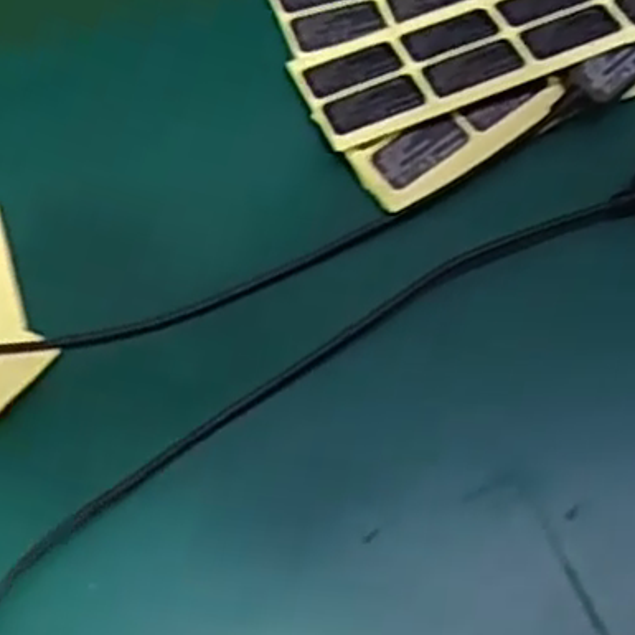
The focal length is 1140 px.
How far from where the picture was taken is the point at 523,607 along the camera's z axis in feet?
1.172

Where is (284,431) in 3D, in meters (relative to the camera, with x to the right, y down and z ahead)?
(-0.011, 0.038, 0.378)

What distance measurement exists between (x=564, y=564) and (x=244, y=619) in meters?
0.103

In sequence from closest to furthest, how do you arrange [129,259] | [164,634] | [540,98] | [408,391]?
[164,634] → [408,391] → [540,98] → [129,259]

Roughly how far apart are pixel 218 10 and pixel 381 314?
0.147 m

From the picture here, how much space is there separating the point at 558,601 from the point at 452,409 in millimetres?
71

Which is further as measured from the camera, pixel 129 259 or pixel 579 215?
pixel 129 259

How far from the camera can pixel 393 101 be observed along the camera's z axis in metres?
0.427

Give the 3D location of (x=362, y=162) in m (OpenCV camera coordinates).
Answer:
(0.016, -0.057, 0.421)

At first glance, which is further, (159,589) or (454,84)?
(454,84)

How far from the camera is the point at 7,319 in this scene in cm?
39.1

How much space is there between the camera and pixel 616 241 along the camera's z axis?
1.358 feet

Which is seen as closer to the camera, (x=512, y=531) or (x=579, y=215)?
(x=512, y=531)

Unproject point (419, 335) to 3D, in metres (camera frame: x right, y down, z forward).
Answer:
(0.036, 0.006, 0.397)

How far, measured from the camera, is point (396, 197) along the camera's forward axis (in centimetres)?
41.5

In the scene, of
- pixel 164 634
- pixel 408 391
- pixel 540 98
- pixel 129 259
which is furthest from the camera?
pixel 129 259

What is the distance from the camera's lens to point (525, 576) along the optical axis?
0.360 meters

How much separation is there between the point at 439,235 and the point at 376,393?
0.063m

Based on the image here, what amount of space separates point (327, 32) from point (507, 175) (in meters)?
0.094

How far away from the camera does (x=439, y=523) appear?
36.9 cm

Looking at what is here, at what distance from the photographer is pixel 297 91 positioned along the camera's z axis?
43.4 cm

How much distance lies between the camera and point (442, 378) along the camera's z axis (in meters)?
0.392

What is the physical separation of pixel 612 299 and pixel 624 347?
18 millimetres
